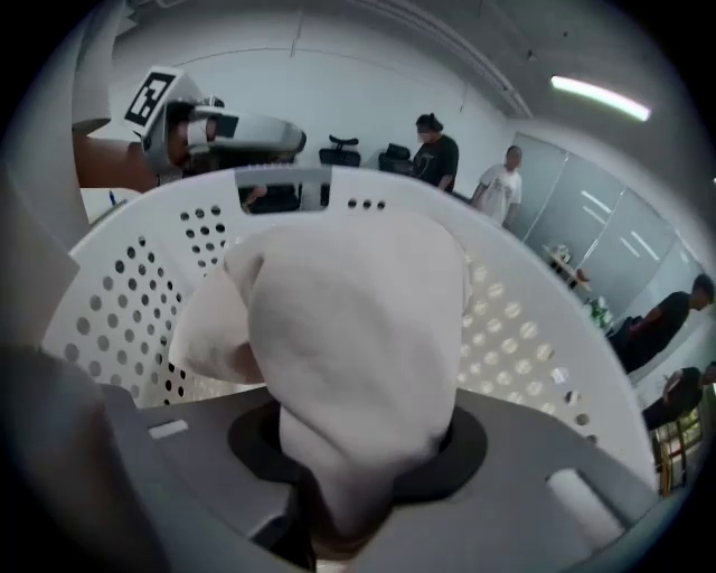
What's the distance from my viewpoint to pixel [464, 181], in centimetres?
Somewhere near 242.3 centimetres.
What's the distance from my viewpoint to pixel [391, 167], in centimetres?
Somewhere near 192.2 centimetres.
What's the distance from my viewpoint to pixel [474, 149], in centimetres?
Somewhere near 204.5 centimetres.
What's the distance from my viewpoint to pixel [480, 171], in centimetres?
Somewhere near 234.9 centimetres.
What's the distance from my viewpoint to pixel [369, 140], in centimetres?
Somewhere near 172.6 centimetres.
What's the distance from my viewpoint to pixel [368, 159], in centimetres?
Somewhere near 189.5 centimetres.
